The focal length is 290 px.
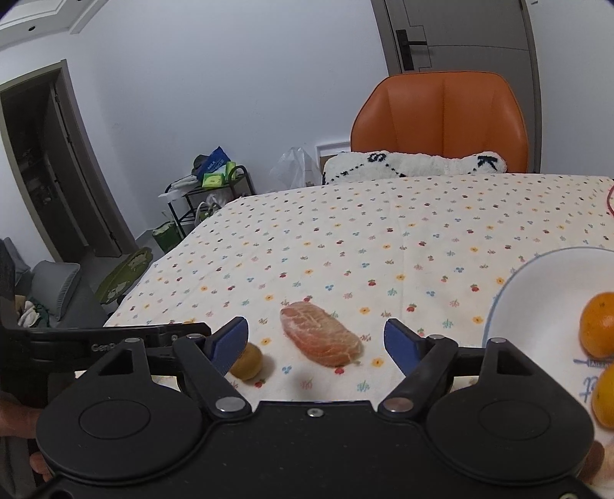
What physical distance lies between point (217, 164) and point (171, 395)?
75.82 inches

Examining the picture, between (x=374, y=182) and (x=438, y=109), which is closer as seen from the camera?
(x=374, y=182)

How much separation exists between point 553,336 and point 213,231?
436mm

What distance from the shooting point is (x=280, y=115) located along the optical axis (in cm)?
156.9

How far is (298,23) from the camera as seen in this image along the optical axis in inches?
47.26

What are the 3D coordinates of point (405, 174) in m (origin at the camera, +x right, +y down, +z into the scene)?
(0.210, -0.187, 0.634)

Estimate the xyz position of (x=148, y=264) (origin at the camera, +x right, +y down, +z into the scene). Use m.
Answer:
(-1.359, 0.081, 2.057)

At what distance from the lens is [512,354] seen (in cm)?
7.2

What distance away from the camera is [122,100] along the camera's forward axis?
5.479ft

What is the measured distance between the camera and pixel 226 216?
456mm

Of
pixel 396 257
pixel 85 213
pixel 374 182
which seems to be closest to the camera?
pixel 396 257

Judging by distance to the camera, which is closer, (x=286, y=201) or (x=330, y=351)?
(x=330, y=351)

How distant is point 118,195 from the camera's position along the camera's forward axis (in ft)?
7.047

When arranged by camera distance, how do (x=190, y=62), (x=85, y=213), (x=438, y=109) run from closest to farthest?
1. (x=438, y=109)
2. (x=190, y=62)
3. (x=85, y=213)

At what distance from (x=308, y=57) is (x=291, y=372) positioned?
64.21 inches

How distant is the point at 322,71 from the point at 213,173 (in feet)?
3.089

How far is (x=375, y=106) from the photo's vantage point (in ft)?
2.289

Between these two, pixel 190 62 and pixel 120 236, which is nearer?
pixel 190 62

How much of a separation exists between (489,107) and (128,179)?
267.2cm

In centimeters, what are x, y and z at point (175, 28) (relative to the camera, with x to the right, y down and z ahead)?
(-92.6, -149.5, 128.5)

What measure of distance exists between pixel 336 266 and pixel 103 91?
2663 millimetres

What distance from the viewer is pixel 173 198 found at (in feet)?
5.977

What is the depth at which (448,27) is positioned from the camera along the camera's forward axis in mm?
1015
